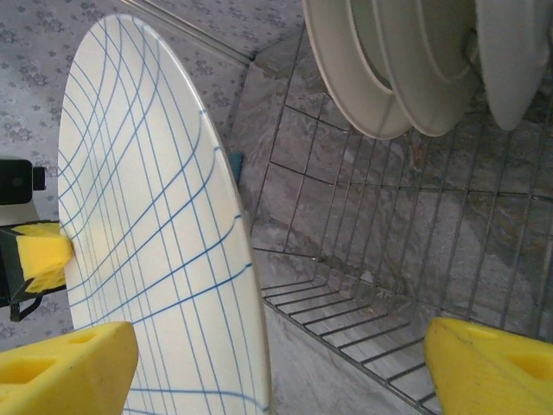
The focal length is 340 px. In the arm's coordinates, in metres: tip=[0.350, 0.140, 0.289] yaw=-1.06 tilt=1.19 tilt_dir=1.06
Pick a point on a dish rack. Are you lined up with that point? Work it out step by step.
Dish rack: pixel (396, 233)
Where the gripper would land, going straight down: (281, 335)
Offset right in the picture ≈ -0.127 m (as if seen from straight overhead; perspective puts the point's pixel right of the landing spot)
Offset up in the picture ≈ 0.139 m
Picture right, in the arm's axes = (cos(yaw), sin(yaw)) = (cos(-1.06), sin(-1.06)) = (0.489, -0.872)
Picture up, in the arm's axes = (-sin(yaw), cos(yaw)) = (0.872, 0.489)
Move = offset right × picture right + offset up × picture up = -0.127 × (0.489, -0.872) + 0.139 × (0.872, 0.489) = (0.059, 0.179) m
Target = tip + move = (0.350, 0.140) + (0.059, 0.179) = (0.409, 0.319) m
Distance to move = √(0.059² + 0.179²) = 0.188 m
Lined up (within 0.02 m)? 0.188 ≥ 0.02, so no
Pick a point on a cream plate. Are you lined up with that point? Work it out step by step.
Cream plate: pixel (421, 34)
Where the gripper would land, going straight down: (281, 335)
Offset right in the picture ≈ 0.021 m
Offset up in the picture ≈ 0.192 m
Picture right, in the arm's axes = (cos(yaw), sin(yaw)) = (cos(-1.06), sin(-1.06)) = (0.489, -0.872)
Picture up, in the arm's axes = (-sin(yaw), cos(yaw)) = (0.872, 0.489)
Move = offset right × picture right + offset up × picture up = 0.021 × (0.489, -0.872) + 0.192 × (0.872, 0.489) = (0.178, 0.076) m
Target = tip + move = (0.350, 0.140) + (0.178, 0.076) = (0.528, 0.216) m
Distance to move = √(0.178² + 0.076²) = 0.194 m
Lined up (within 0.02 m)? 0.194 ≥ 0.02, so no
